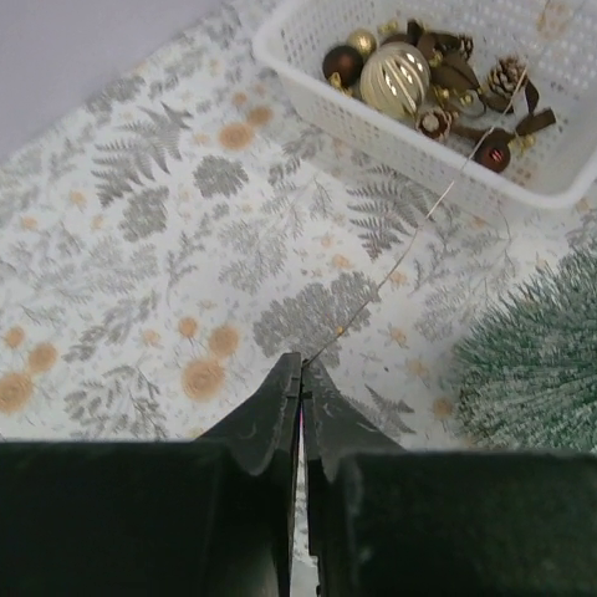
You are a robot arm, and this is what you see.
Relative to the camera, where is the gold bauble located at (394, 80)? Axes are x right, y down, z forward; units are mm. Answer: (91, -230, 497)
